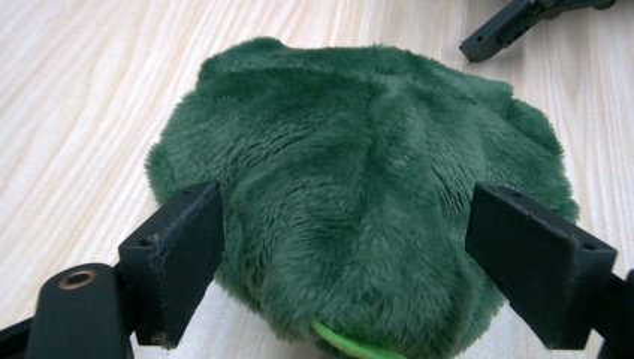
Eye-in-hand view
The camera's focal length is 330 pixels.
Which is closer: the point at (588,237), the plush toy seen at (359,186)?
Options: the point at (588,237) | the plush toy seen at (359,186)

the point at (588,237)

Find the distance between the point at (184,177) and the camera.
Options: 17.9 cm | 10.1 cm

10.1 cm

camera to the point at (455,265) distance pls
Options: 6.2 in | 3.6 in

3.6 in

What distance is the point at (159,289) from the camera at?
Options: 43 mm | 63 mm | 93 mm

63 mm

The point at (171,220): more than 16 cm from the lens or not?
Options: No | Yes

No

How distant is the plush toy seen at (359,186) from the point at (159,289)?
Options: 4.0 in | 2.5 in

2.5 in

